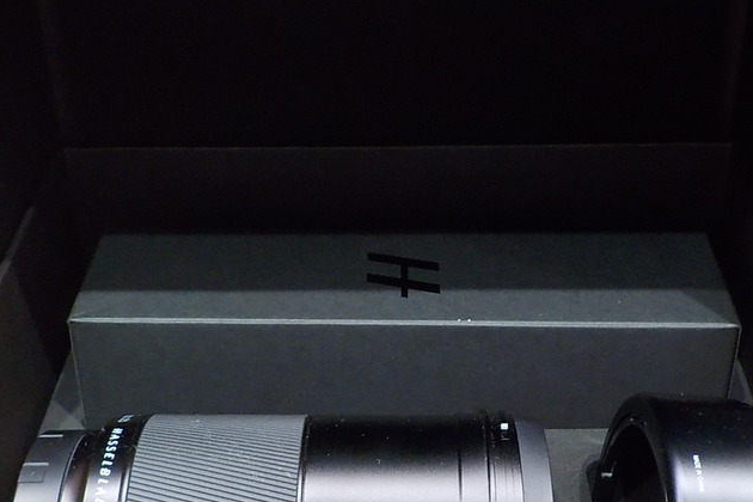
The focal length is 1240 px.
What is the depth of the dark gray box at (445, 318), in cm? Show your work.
Opposite edges: (71, 330), (740, 330)
True size ~ 22.4 cm
Apparent size = 740 - 71 = 669 px
Depth = focal length * true size / apparent size = 1240 * 22.4 / 669 = 41.5 cm
